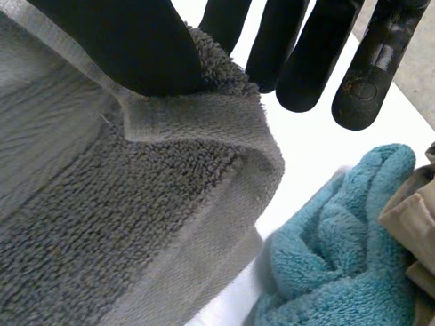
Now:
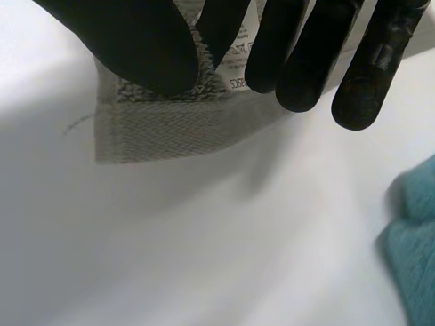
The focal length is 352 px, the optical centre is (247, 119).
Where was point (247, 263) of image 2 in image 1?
out of view
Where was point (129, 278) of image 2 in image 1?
out of view
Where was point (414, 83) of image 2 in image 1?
[282, 129]
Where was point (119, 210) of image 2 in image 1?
out of view
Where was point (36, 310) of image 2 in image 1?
out of view
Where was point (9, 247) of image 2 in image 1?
out of view
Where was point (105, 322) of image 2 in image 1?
out of view
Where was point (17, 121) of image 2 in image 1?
out of view
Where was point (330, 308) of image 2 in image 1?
out of view
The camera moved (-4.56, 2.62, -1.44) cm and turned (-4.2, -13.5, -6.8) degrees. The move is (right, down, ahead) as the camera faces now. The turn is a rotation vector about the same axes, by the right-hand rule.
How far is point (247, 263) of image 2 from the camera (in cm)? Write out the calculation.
Match in image 1: out of view, so can't triangulate
Depth: about 16.6 cm
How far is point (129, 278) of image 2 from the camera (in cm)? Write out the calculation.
Match in image 1: out of view, so can't triangulate
Depth: about 14.1 cm
